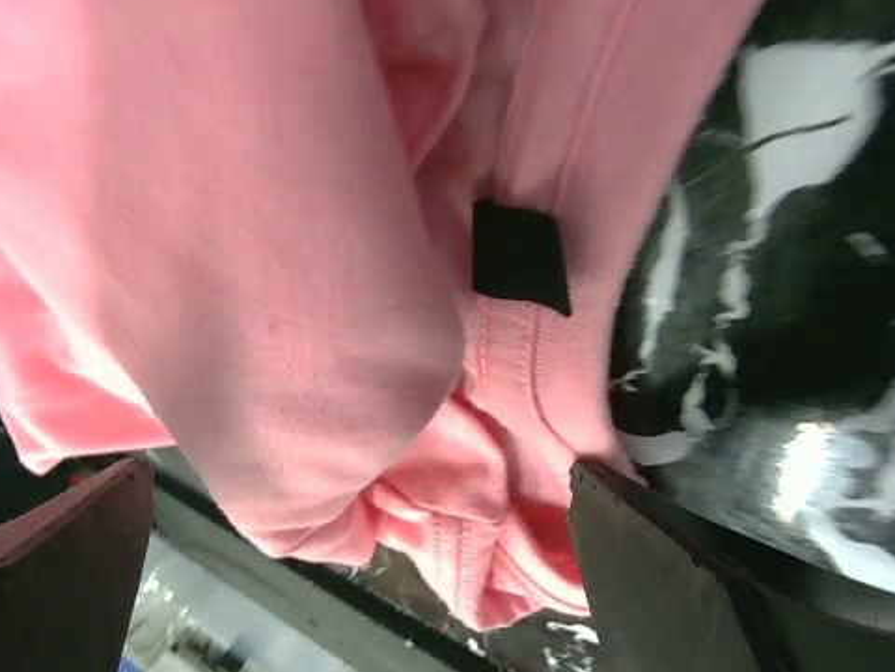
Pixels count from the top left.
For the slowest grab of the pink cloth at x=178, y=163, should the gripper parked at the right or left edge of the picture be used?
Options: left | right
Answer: right
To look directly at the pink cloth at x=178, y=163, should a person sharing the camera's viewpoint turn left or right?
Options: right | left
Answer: left
